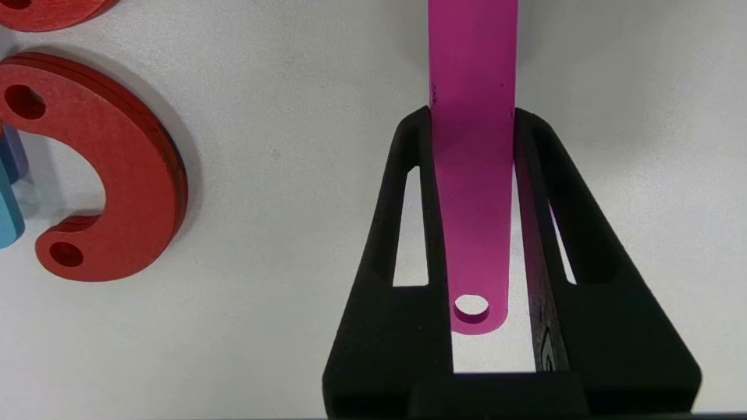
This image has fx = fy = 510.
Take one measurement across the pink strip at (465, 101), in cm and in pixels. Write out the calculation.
Physical span ≈ 1.8 cm
Edges: (431, 101), (514, 101)
Apparent span = 514 - 431 = 83 px
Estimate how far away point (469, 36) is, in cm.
10.7
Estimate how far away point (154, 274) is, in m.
0.16
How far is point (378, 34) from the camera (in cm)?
12.8
